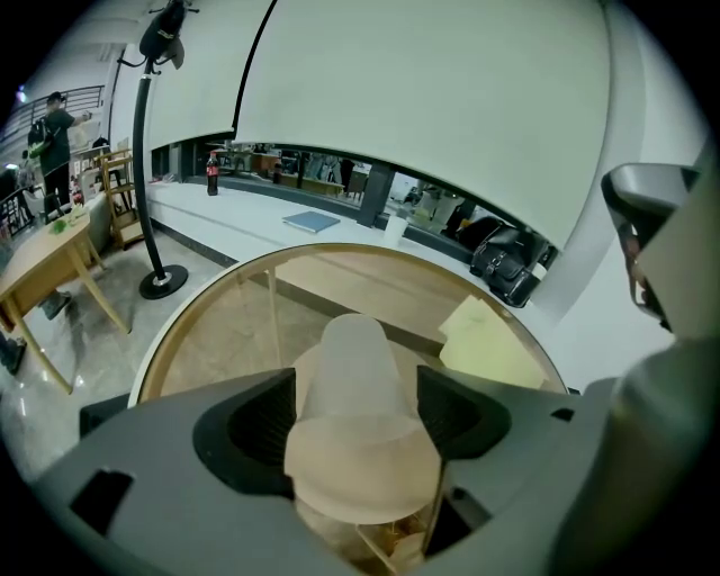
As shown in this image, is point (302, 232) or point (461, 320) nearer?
point (461, 320)

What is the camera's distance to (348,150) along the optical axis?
565mm

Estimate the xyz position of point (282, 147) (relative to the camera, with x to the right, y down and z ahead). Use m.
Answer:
(-0.367, -0.673, 0.642)

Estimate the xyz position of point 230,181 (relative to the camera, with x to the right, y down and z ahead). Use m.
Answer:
(-0.882, -0.725, 0.884)

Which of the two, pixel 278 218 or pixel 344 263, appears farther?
pixel 278 218

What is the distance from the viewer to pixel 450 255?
0.771m

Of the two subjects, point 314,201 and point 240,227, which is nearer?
point 240,227

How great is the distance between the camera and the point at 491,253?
1.893 feet

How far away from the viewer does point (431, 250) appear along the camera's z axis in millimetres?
756

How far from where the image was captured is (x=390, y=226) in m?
0.621

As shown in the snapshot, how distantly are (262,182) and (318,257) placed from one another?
0.966 meters

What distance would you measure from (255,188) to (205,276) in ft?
1.971

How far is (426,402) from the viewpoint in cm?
7.3

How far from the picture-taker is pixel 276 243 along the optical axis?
0.655 meters

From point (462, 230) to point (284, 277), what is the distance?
1.005 metres

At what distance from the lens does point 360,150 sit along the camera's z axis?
55.5cm

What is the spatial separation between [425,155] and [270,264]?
2.097 feet
